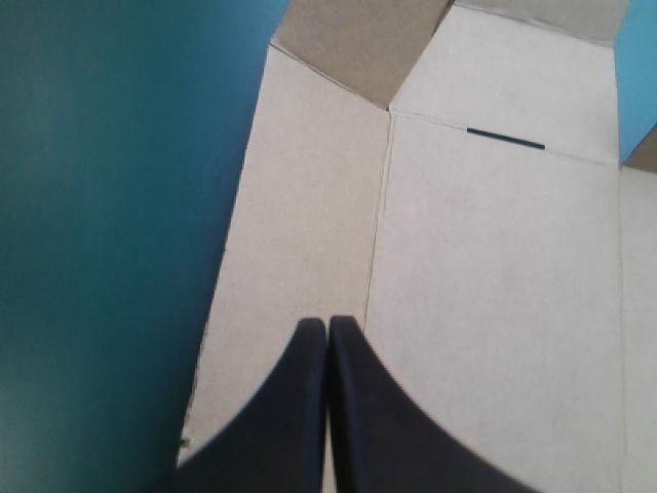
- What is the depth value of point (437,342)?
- 31.3 cm
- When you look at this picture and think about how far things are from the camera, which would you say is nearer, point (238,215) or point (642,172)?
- point (238,215)
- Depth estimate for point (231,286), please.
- 29.9 cm
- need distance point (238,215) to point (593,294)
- 23.9 cm
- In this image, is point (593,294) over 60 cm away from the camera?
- no
